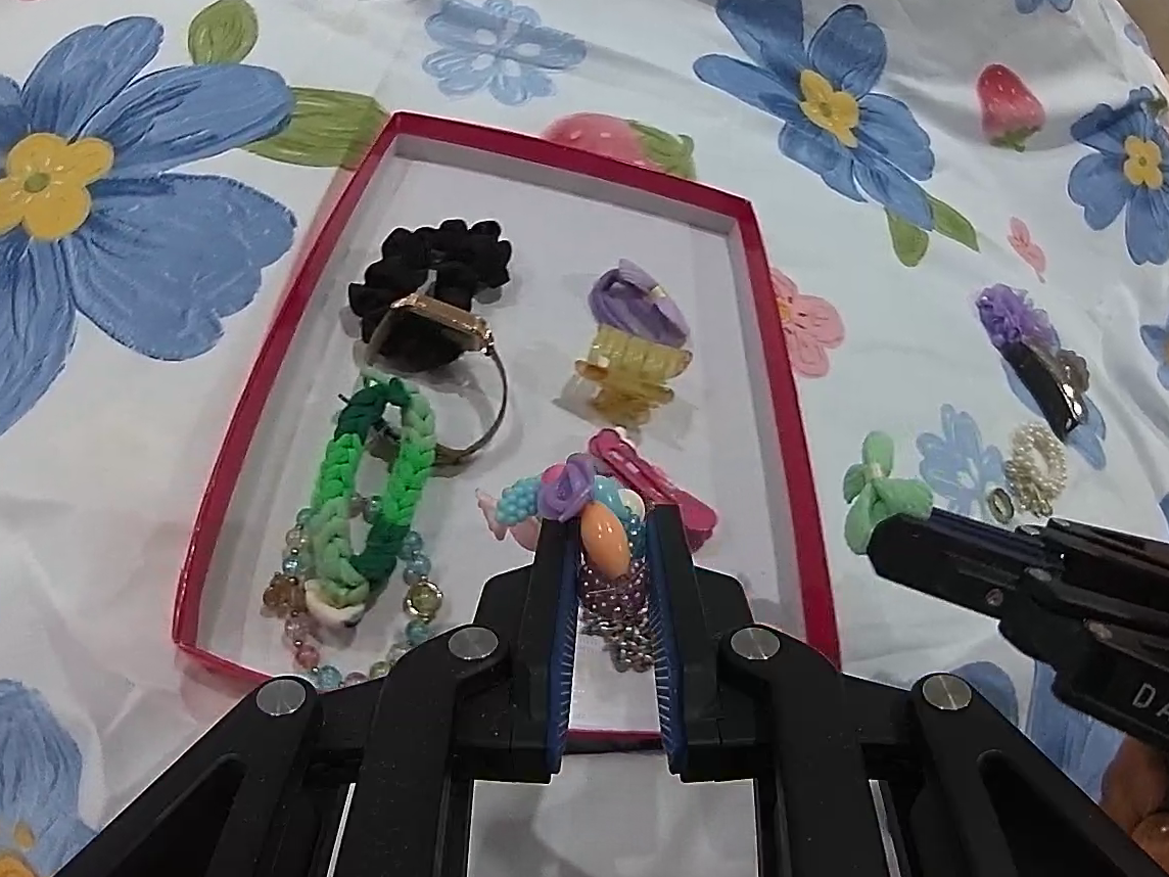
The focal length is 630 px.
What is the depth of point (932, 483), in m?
0.318
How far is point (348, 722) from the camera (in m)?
0.067
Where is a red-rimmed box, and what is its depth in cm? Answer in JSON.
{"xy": [573, 209], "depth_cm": 34.7}
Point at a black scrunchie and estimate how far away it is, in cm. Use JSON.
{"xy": [465, 255], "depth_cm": 27.5}
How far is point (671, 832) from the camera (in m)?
0.143
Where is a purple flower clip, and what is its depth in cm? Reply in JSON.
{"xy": [624, 296], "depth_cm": 30.2}
